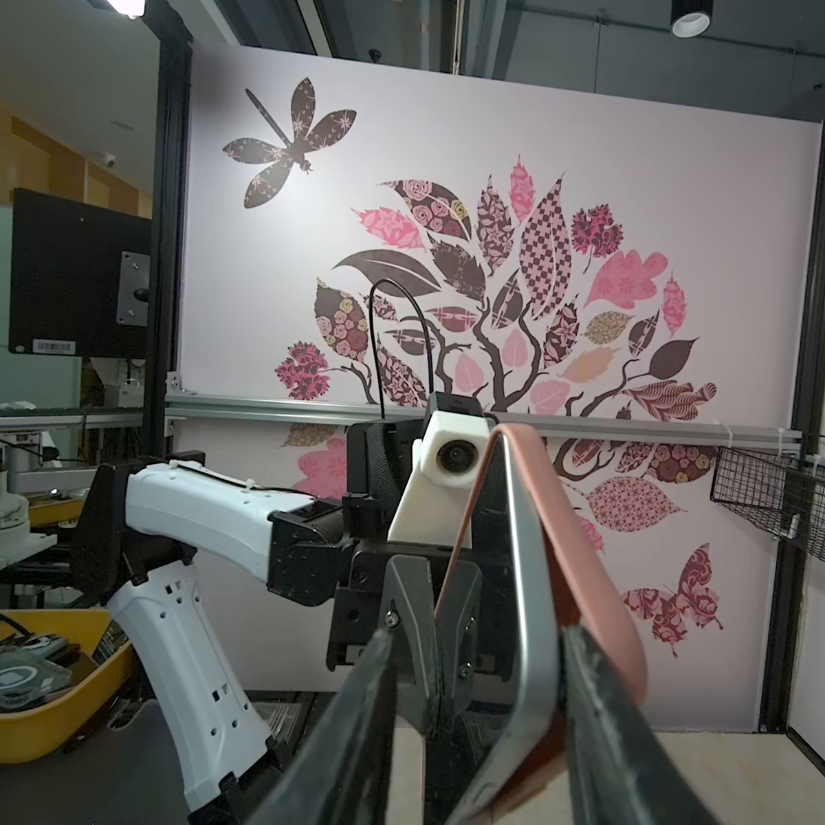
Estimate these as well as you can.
Before approaching the phone at x=565, y=588, how far must I move horizontally and vertically to be lined up, in cm? Reply in plain English. Answer: Lining the jaws up with the phone at x=565, y=588 requires a translation of 2.0 cm to the right and 0.9 cm up.
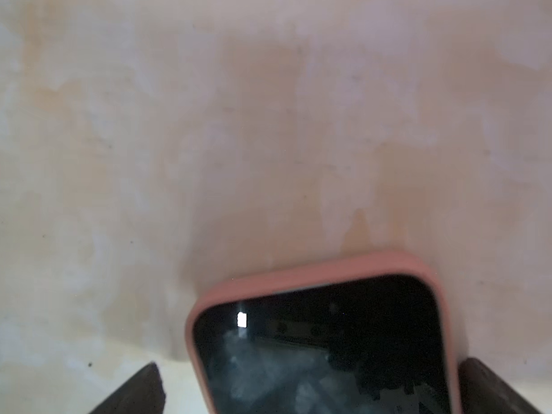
Before approaching the phone at x=320, y=349, how far must I move horizontally and vertically to be lined up, in cm? Reply in plain English. Answer: Lining the jaws up with the phone at x=320, y=349 requires a translation of 0.4 cm to the right and 1.2 cm up.
